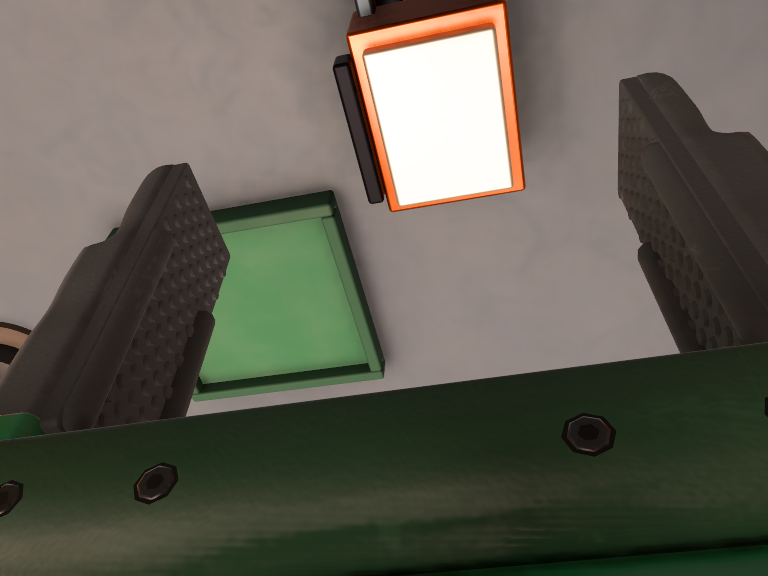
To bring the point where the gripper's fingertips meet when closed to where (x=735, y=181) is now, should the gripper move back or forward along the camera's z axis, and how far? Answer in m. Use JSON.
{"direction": "back", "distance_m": 0.052}

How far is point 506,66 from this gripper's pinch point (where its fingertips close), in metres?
0.154

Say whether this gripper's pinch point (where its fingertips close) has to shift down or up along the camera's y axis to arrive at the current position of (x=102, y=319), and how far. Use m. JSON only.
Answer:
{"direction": "down", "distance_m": 0.031}

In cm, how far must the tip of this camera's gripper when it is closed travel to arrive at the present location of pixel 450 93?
14.4

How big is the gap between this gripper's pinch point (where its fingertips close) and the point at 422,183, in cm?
15.9

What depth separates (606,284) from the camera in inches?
16.10

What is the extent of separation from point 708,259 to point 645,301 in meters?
0.346

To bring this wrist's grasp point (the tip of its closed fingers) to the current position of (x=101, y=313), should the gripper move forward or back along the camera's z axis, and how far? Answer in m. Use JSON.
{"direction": "back", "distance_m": 0.041}

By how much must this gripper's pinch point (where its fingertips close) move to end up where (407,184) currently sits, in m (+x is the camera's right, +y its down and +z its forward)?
(0.006, -0.023, 0.158)

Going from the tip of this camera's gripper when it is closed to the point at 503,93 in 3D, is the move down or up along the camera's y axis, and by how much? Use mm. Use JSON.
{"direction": "up", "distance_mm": 60}

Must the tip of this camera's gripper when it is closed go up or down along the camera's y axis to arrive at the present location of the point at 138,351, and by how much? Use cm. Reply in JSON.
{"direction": "down", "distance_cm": 3.7}

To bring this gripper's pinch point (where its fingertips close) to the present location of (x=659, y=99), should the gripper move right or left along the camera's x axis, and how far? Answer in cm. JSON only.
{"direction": "right", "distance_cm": 4.7}

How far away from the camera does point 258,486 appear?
6.4cm

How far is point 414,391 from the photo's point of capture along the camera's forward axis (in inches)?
2.72

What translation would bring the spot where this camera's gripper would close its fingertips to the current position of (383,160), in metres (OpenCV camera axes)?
(-0.005, -0.035, 0.160)

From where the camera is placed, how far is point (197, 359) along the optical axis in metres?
0.133

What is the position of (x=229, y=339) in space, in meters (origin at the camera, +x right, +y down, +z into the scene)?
(-0.104, 0.035, 0.442)

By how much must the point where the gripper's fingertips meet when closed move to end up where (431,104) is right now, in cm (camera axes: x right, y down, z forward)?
(1.6, -5.4, 13.3)

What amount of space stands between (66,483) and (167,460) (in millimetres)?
11

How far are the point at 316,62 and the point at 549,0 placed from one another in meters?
0.116
